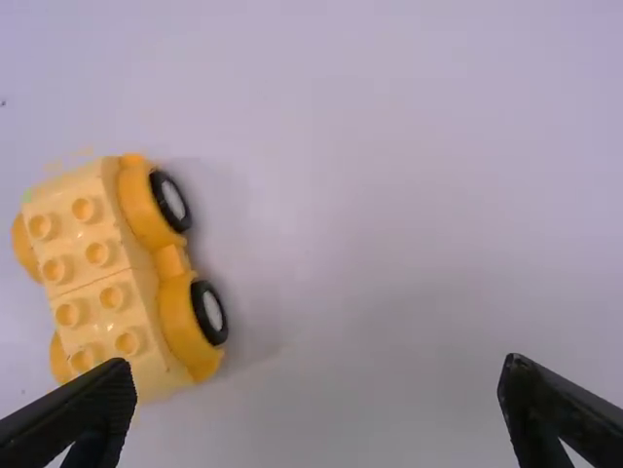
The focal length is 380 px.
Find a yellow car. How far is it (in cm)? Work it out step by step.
Position in the image: (98, 231)
Opposite edges: (78, 169), (157, 397)
Span in the image = sqrt((157 - 78)**2 + (397 - 169)**2) = 241 px
True span ~ 8.6 cm
Distance = focal length * true span / span in the image = 380 * 8.6 / 241 = 13.6 cm
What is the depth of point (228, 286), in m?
0.165
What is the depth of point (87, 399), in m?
0.077
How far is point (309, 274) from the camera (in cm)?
16.4
